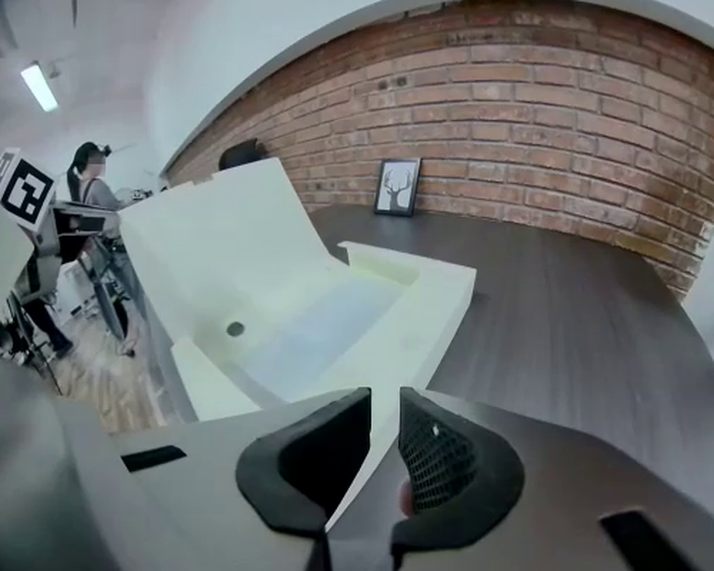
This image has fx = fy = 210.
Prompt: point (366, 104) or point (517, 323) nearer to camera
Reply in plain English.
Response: Between point (366, 104) and point (517, 323), the one closer to the camera is point (517, 323).

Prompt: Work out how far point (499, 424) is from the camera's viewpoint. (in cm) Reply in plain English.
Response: The distance from the camera to point (499, 424) is 6.1 centimeters.

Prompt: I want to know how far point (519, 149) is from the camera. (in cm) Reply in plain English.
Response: From the lens, point (519, 149) is about 43.8 centimeters away.

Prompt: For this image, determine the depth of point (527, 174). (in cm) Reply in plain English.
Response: The photo places point (527, 174) at a depth of 45.6 centimeters.

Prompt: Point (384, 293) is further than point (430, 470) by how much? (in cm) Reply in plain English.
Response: With point (430, 470) set to zero depth, point (384, 293) sits at 25.3 centimeters.

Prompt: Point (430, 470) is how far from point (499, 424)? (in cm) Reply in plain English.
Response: The 3D distance between point (499, 424) and point (430, 470) comes to 4.0 centimeters.

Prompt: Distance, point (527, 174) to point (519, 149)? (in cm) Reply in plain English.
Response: The 3D distance between point (527, 174) and point (519, 149) comes to 7.7 centimeters.

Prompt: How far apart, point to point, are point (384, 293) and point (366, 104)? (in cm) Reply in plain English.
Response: The real-world distance between point (384, 293) and point (366, 104) is approximately 72.9 centimeters.

